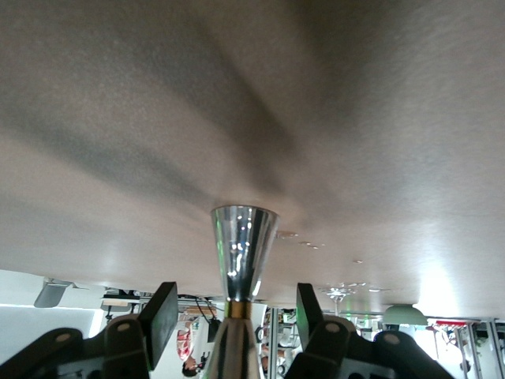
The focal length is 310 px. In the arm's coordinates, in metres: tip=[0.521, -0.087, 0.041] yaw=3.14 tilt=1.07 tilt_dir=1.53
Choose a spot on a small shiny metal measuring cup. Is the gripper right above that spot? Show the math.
Small shiny metal measuring cup: pixel (243, 241)
Going straight down, the gripper lands at: (235, 308)
Offset right in the picture ≈ 0.004 m
Offset up in the picture ≈ 0.015 m
Picture right, in the arm's axes = (cos(yaw), sin(yaw)) = (cos(3.14), sin(3.14)) = (-1.000, 0.002)
Picture up, in the arm's axes = (-sin(yaw), cos(yaw)) = (-0.002, -1.000)
Move = offset right × picture right + offset up × picture up = 0.004 × (-1.000, 0.002) + 0.015 × (-0.002, -1.000) = (-0.004, -0.015) m
New position = tip + move = (0.521, -0.087) + (-0.004, -0.015) = (0.517, -0.102) m
Distance to move = √((-0.004)² + (-0.015)²) = 0.016 m
Lined up (within 0.02 m)? 0.016 < 0.02, so yes
